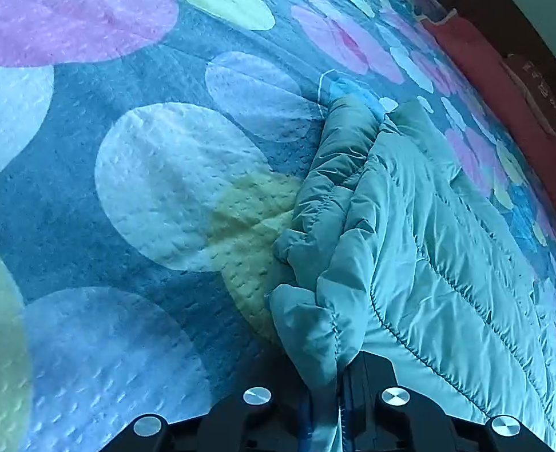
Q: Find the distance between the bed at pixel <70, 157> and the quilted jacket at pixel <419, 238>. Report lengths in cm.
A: approximately 16.6 centimetres
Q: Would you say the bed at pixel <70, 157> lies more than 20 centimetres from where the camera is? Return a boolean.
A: false
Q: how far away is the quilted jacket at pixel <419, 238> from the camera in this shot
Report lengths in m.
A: approximately 0.171 metres
